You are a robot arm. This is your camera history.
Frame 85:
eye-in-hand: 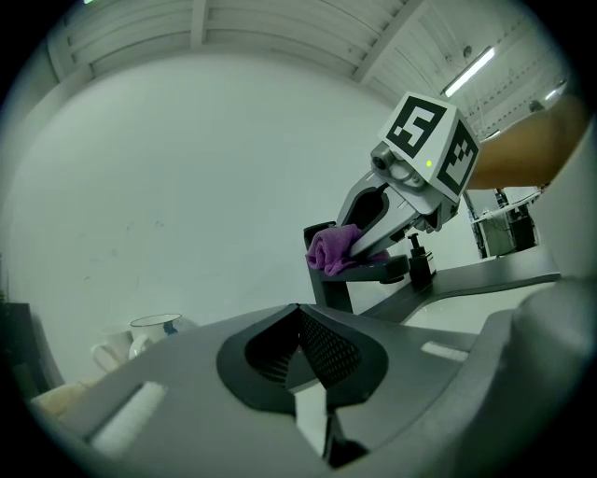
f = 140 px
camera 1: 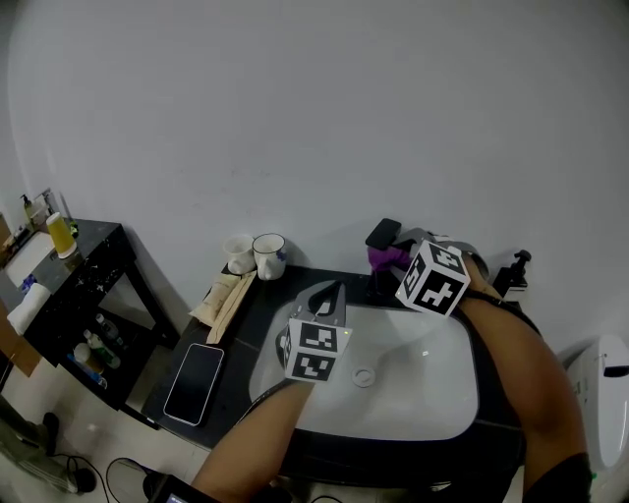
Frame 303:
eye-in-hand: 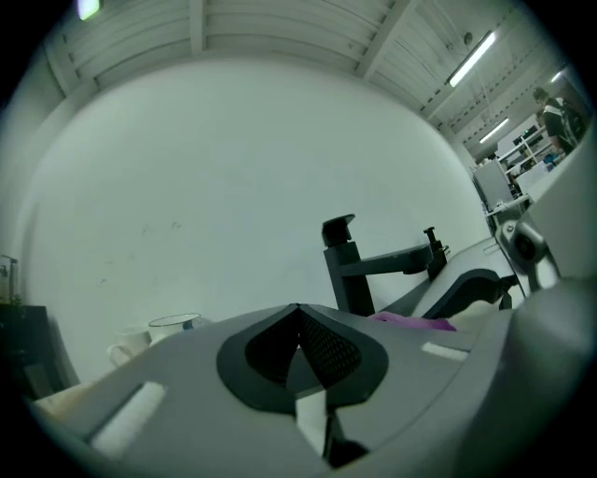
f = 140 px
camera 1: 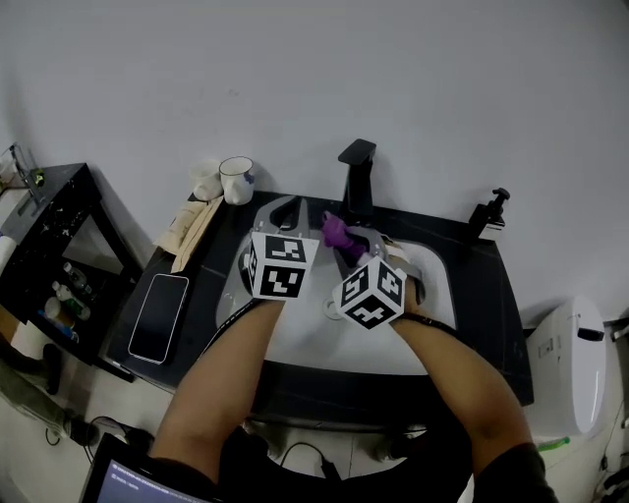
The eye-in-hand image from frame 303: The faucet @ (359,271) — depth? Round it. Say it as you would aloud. Fifteen centimetres
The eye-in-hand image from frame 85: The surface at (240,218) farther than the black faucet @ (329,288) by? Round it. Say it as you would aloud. Five centimetres
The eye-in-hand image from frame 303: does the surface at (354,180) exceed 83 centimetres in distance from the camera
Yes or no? No
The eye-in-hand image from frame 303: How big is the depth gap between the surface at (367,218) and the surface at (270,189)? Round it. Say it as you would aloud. Four centimetres
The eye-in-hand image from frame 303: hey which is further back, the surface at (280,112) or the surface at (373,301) The surface at (280,112)
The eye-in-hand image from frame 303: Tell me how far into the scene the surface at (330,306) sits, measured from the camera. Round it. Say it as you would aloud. Twenty-four centimetres
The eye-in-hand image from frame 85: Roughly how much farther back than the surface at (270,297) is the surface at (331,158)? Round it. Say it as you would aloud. Fourteen centimetres
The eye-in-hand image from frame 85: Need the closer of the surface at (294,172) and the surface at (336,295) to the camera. The surface at (336,295)
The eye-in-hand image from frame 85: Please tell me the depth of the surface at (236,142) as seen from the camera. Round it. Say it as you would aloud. Twenty-eight centimetres
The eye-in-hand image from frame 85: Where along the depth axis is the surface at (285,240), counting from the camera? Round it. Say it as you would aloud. Twenty-six centimetres
